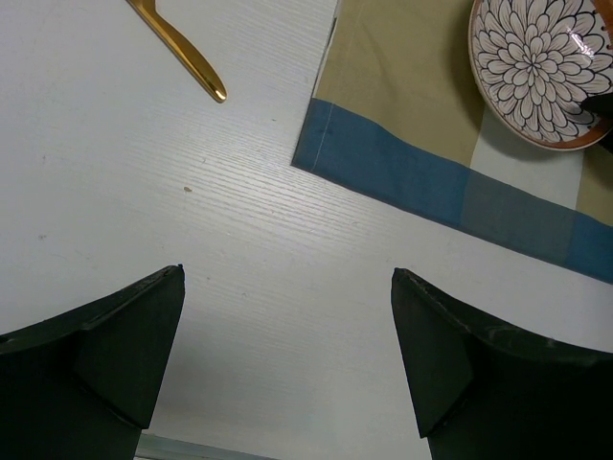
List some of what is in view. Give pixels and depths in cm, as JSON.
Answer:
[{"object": "gold utensil handle", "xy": [187, 53], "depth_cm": 33.1}, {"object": "placemat", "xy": [402, 106], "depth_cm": 37.6}]

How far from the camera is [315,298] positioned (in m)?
0.352

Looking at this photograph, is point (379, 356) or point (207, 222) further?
point (379, 356)

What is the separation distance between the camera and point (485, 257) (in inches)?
15.60

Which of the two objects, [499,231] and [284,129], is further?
[499,231]

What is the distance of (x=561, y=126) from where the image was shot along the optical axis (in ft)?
1.352

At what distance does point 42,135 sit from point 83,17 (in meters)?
0.107

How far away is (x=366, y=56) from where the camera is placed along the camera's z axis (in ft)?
1.211

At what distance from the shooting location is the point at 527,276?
0.407 m

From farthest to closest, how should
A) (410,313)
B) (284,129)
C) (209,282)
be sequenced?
(284,129) > (209,282) > (410,313)

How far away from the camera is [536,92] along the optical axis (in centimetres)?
41.3

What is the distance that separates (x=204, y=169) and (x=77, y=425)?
0.274m

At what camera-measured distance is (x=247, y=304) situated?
1.106 ft

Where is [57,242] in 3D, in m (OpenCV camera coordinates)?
(-0.197, 0.008, 0.304)

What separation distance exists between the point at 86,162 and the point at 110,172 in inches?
0.81

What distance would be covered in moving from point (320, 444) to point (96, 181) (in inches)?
12.08

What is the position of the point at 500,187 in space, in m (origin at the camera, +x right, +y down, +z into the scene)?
(0.216, -0.050, 0.400)

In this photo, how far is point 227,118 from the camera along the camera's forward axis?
1.115ft
